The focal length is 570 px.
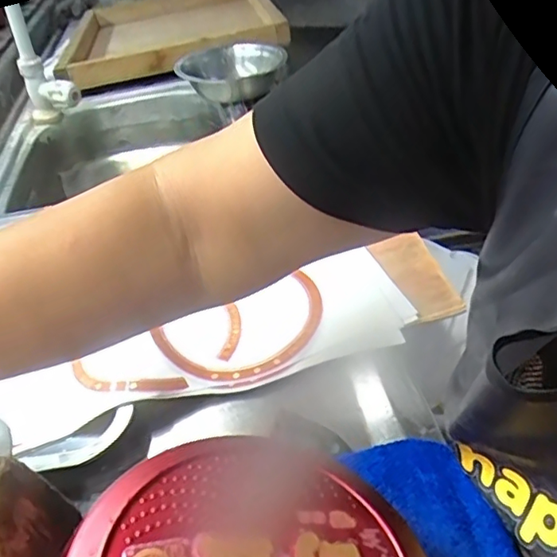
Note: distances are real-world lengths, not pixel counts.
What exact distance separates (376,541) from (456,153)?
0.17 meters

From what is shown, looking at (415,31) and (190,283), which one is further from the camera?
(190,283)

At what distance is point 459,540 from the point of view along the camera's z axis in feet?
0.85

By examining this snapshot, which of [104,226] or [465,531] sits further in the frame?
[104,226]

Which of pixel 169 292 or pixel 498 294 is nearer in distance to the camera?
pixel 498 294

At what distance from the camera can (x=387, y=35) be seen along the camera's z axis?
0.24 metres

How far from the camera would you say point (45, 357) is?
0.32 meters

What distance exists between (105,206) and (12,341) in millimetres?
86

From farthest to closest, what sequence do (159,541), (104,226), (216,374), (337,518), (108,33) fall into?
(108,33)
(216,374)
(104,226)
(337,518)
(159,541)

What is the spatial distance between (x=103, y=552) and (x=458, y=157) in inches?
8.40

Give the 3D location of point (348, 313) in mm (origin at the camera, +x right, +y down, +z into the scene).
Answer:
(54, 27, 440)

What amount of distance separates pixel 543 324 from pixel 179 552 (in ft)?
0.54

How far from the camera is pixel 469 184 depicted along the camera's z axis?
0.27 meters

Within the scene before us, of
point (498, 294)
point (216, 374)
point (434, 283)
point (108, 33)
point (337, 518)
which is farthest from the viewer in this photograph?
point (108, 33)

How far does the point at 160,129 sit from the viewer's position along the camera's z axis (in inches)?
38.05

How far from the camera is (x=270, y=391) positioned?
413 millimetres

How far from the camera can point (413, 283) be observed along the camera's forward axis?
0.48 metres

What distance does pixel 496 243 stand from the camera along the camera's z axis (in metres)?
0.27

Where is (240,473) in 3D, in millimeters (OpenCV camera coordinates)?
(-15, 78, 231)

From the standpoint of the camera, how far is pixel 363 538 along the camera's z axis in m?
0.22

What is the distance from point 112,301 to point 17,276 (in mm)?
50

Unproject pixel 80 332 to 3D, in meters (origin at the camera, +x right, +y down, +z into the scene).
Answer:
(-0.109, 0.030, 0.315)
